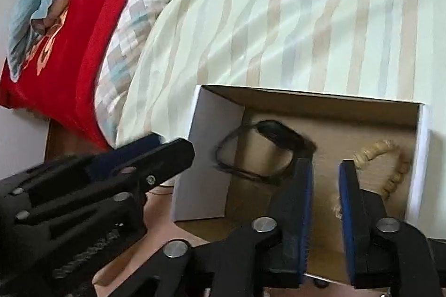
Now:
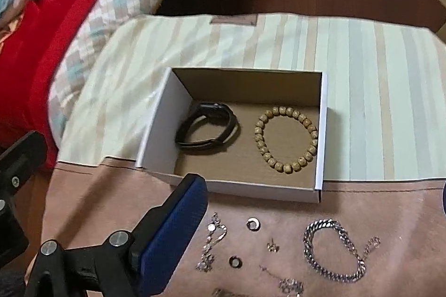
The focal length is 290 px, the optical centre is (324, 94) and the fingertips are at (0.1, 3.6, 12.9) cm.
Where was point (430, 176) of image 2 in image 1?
out of view
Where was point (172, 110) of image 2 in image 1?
[219, 128]
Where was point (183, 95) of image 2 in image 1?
[230, 110]
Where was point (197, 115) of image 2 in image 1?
[252, 134]
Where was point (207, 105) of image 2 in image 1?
[264, 122]
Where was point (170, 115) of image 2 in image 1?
[216, 135]
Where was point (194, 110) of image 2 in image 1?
[248, 125]
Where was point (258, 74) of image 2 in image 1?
[330, 99]
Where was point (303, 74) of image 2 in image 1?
[395, 102]
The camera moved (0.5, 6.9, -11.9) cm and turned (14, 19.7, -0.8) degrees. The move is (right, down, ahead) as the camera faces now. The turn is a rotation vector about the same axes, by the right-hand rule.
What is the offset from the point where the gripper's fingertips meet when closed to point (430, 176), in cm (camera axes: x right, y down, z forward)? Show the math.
In image 1: out of view, so can't triangulate
Depth by eye ≈ 30.1 cm
Right of the camera ≈ 11.8 cm
Down from the camera ≈ 9.2 cm
Offset = (right, down, depth) − fingertips = (11.8, 9.2, 30.1) − (0.1, 3.6, 12.9) = (11.7, 5.6, 17.2) cm
Between the fingers? no
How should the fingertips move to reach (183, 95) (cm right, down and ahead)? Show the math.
In image 1: (230, 110)
Lens distortion: noticeable, but triangulation still works here
With the camera's turn undone = (230, 110) rotated by (-14, -19.7, 0.8) degrees = (90, 193)
Shift in y = 193 − 95 = 98 px
Pixels from centre = 193 − 94 = 99 px
Depth = (focal length × move down − pixels from centre × move ahead) ÷ shift = (290 × 6.9 − 99 × (-11.9)) ÷ 98 = (2001 − (-1178.1)) ÷ 98 = 3179.1 ÷ 98 = 32.4 cm
Right of the camera ≈ -17.3 cm
Down from the camera ≈ 0.2 cm
Offset = (right, down, depth) − fingertips = (-17.3, 0.2, 32.4) − (0.1, 3.6, 12.9) = (-17.4, -3.4, 19.5) cm
Between the fingers? no
